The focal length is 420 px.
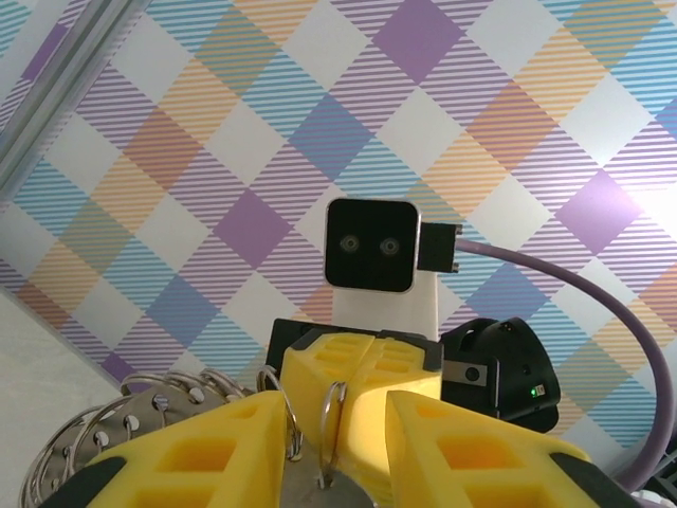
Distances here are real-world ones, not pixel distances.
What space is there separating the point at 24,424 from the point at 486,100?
69.7 centimetres

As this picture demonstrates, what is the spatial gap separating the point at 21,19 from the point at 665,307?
0.932 metres

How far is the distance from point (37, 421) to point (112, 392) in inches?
4.47

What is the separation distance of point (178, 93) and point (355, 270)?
0.524 meters

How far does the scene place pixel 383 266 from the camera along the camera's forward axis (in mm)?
186

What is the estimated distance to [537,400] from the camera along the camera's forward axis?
23.1 cm

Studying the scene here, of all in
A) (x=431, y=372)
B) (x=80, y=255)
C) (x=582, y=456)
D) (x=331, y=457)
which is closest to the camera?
(x=582, y=456)

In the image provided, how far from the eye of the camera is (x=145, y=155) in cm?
61.2

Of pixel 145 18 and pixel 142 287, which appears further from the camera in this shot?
pixel 142 287

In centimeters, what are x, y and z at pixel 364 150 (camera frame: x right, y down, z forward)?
(4.5, -14.8, 58.9)

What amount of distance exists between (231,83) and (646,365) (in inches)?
29.24

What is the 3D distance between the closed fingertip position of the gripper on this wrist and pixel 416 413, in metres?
0.022

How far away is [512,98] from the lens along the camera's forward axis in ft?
1.833

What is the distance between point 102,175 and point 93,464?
0.658 m

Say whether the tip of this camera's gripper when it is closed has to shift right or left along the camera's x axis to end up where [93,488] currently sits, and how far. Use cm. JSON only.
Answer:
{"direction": "left", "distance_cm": 3.4}

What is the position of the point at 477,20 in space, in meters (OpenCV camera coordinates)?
(0.192, -0.310, 0.543)

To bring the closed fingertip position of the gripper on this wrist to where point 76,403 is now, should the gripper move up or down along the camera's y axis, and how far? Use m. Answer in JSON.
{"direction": "down", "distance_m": 0.158}

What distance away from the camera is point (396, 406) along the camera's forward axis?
8.1 cm

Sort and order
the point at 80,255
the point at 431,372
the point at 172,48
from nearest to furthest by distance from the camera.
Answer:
the point at 431,372 < the point at 172,48 < the point at 80,255

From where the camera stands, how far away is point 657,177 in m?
0.563

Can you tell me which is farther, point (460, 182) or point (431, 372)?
point (460, 182)

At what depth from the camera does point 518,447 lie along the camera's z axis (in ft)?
0.215

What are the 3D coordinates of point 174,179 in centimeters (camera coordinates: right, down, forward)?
(-23.6, -11.3, 61.6)

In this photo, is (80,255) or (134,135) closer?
(134,135)

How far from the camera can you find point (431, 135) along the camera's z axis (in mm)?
578

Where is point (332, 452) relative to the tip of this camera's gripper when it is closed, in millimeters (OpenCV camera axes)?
(-1, 12, 6)

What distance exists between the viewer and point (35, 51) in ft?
1.753
